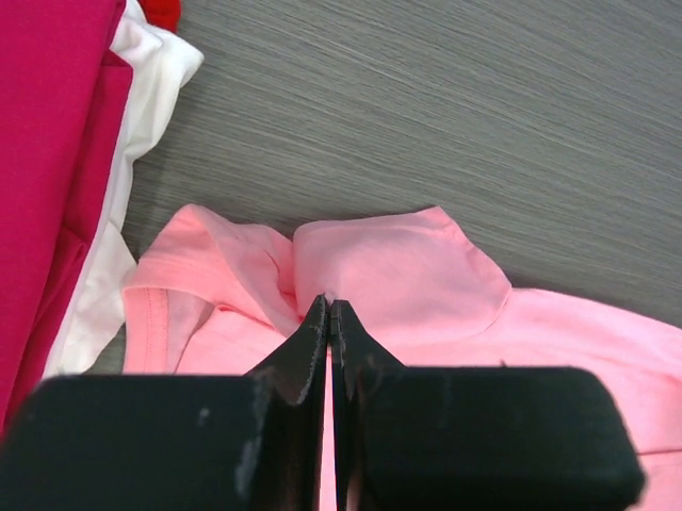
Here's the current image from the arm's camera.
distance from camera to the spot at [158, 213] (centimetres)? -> 25.1cm.
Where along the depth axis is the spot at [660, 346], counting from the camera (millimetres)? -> 360mm.
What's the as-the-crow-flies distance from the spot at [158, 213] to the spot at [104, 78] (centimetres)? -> 8.4cm.
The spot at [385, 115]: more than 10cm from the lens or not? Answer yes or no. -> Yes.
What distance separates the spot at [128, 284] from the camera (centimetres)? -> 23.5cm.
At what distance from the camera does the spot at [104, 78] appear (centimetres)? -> 18.6cm.
